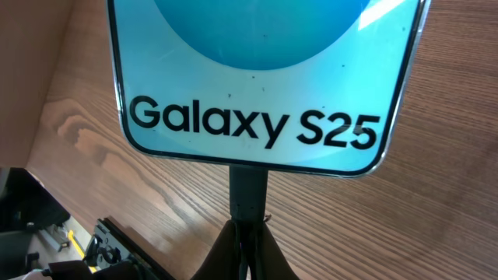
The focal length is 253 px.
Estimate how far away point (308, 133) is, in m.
0.062
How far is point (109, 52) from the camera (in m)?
0.562
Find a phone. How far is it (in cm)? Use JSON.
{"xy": [257, 77], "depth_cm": 5.9}
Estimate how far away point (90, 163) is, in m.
0.548
